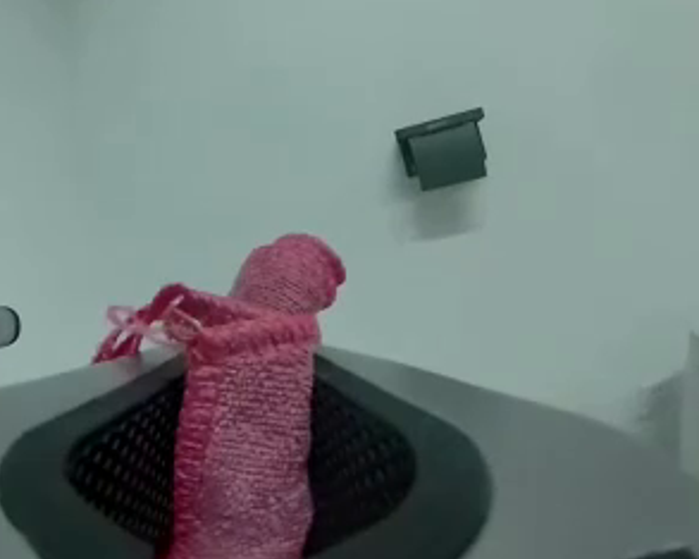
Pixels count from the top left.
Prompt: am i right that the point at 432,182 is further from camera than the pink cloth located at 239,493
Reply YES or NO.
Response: YES.

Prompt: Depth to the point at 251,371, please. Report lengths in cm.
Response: I'd say 9.4 centimetres.

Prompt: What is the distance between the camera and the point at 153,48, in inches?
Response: About 32.4 inches.

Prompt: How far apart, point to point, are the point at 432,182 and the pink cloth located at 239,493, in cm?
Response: Best guess: 68.5 centimetres.

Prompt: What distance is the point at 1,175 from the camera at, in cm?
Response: About 68.9 centimetres from the camera.

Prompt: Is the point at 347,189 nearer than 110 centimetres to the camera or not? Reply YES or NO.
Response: YES.

